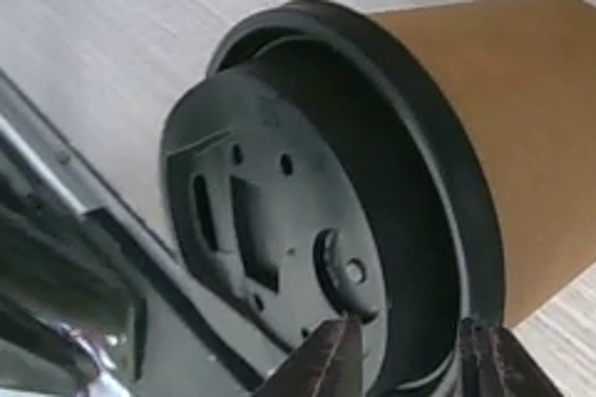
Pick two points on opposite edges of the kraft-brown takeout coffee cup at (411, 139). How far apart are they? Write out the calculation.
True size ≈ 7.6 cm
Edge pixels: (290, 6), (552, 294)
Apparent size = sqrt((552 - 290)^2 + (294 - 6)^2) = 389 px
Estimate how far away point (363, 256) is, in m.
0.17
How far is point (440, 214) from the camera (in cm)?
17.4
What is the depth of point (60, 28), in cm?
49.5
